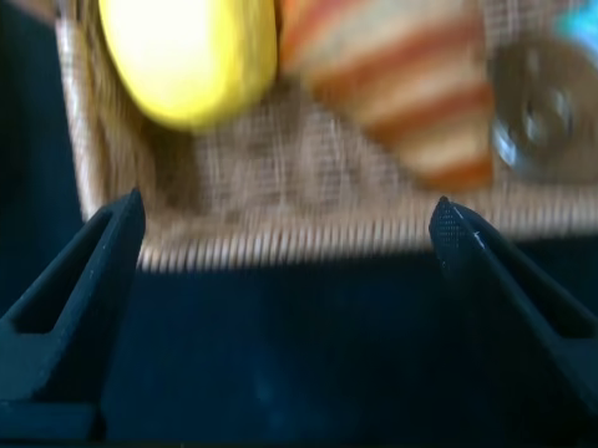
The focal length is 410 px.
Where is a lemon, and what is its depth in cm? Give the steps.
Pixel: (192, 47)
Opposite edges: (116, 64), (275, 64)
Span in pixels = 275 - 116 = 159 px
Real span: about 6.0 cm
Depth = focal length * real span / span in pixels = 410 * 6.0 / 159 = 15.5 cm
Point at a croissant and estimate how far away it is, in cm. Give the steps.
Pixel: (383, 56)
Opposite edges: (312, 95), (492, 95)
Span in pixels = 492 - 312 = 180 px
Real span: about 7.0 cm
Depth = focal length * real span / span in pixels = 410 * 7.0 / 180 = 15.9 cm
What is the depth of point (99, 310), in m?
0.087
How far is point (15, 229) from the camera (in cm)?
21.6
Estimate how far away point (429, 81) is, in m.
0.150
